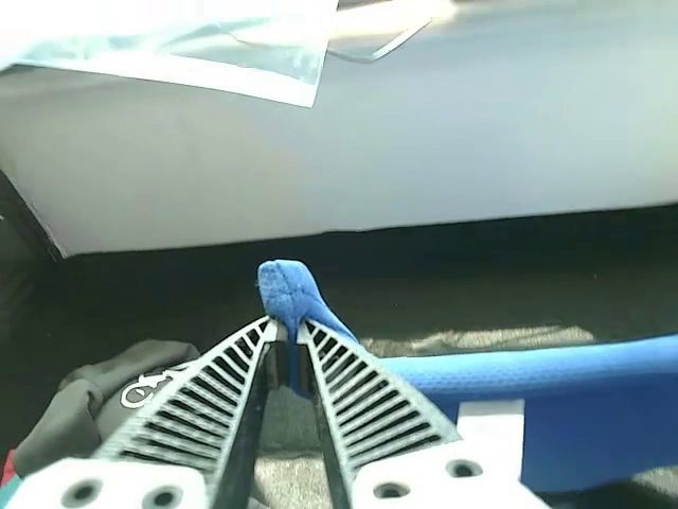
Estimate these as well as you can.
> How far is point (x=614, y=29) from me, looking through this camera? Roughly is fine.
I'd estimate 45 centimeters.
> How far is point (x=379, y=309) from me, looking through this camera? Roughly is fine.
I'd estimate 53 centimeters.
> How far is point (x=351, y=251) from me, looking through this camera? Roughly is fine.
I'd estimate 62 centimeters.
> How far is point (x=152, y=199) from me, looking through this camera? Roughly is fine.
I'd estimate 64 centimeters.
